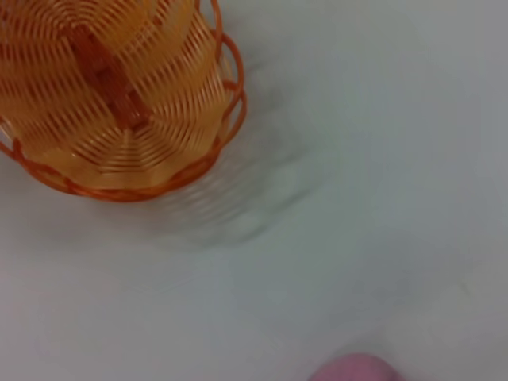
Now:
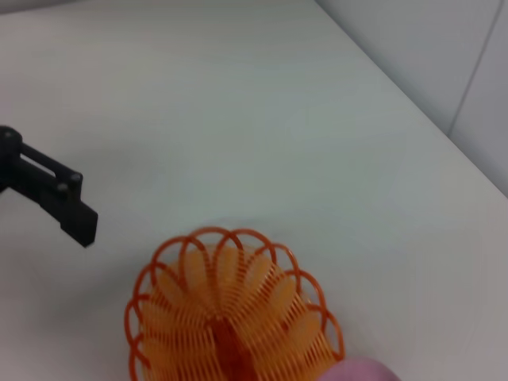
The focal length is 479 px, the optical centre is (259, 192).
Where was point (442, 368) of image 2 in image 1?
[347, 54]
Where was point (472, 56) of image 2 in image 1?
out of view
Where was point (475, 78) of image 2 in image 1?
out of view
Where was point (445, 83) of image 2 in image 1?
out of view
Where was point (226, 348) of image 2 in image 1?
[89, 57]
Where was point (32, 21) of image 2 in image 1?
out of view
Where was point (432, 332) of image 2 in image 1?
[338, 20]
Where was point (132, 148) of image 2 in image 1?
out of view
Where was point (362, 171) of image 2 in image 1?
out of view
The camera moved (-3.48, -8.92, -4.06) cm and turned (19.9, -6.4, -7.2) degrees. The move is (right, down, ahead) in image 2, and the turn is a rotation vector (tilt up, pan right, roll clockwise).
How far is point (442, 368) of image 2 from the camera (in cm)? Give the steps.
Match in image 1: (347, 54)
Lens distortion: small
Corrected for the turn = (347, 54) rotated by (-19.9, 6.4, 7.2) degrees = (406, 238)
Disparity in y = 238 - 368 = -130 px
Pixels from centre = 238 - 192 = 46 px
Depth = (focal length * move down - pixels from centre * move ahead) / disparity = (479 * (-8.92) - 46 * (-4.06)) / (-130) = (-4272.68 - (-186.76)) / (-130) = -4085.92 / (-130) = 31.4 cm
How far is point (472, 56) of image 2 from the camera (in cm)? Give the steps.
Match in image 1: out of view, so can't triangulate
Depth by eye: about 42.3 cm
